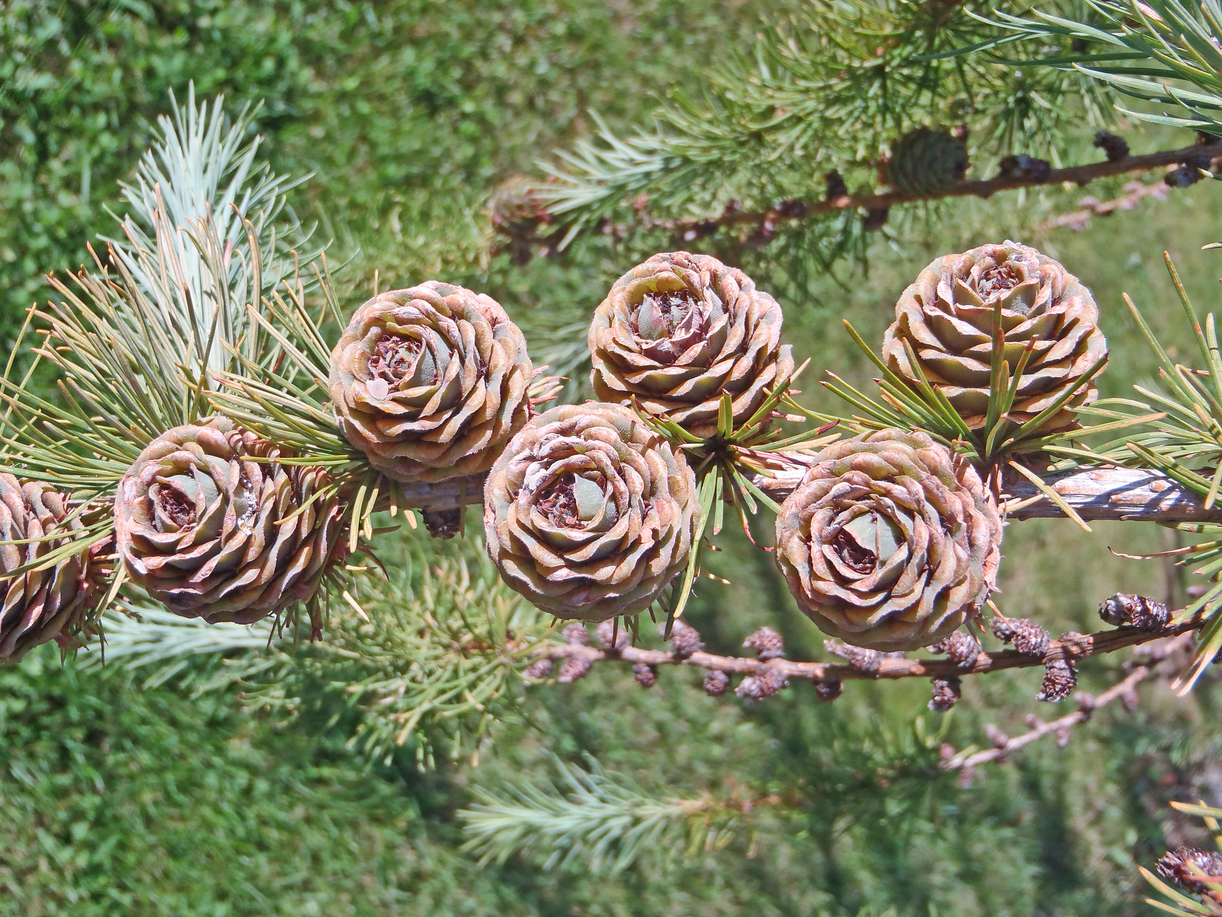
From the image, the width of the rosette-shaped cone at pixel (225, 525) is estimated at 0.027 m.
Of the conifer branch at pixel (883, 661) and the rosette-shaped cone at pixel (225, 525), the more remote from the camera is the conifer branch.
